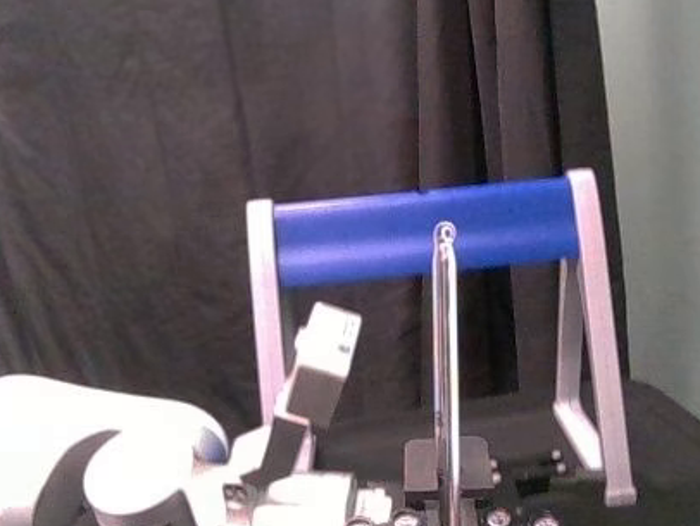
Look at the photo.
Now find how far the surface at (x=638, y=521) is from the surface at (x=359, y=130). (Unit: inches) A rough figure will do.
33 inches
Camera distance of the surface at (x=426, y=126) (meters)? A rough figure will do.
1.09 meters
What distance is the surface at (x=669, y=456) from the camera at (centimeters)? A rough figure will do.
63 centimeters
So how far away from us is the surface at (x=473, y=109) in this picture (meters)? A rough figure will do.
1.07 meters
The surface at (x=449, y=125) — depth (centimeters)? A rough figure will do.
108 centimeters
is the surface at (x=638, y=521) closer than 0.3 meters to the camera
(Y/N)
N
